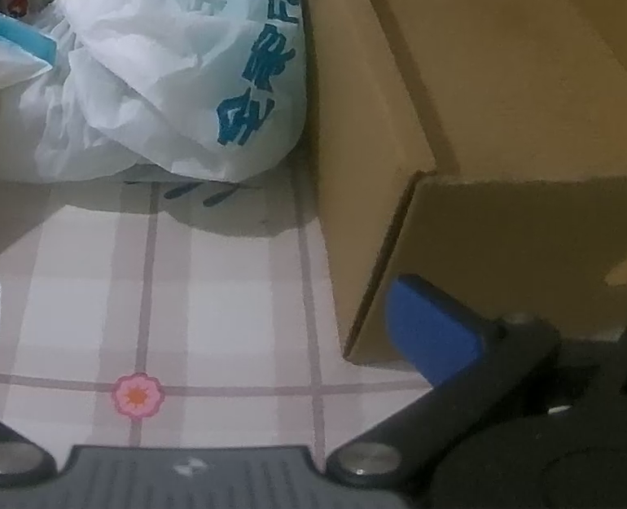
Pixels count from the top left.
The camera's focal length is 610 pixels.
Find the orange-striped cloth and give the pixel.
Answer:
orange-striped cloth not visible
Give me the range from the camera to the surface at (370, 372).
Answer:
23.6 cm
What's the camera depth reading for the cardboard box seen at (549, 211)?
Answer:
16.9 cm
